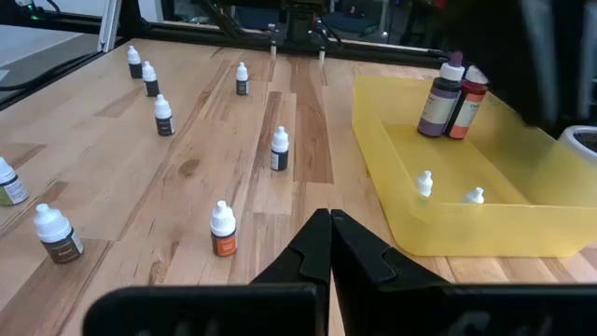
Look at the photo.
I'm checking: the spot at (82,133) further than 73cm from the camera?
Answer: Nope
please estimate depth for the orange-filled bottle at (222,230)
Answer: 22.5cm
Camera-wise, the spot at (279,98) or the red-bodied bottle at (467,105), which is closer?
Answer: The red-bodied bottle at (467,105)
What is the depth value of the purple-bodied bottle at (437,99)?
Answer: 40.2cm
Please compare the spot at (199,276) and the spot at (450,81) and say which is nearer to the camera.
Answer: The spot at (199,276)
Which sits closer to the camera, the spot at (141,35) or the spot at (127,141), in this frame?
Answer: The spot at (127,141)
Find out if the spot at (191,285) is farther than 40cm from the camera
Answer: Nope
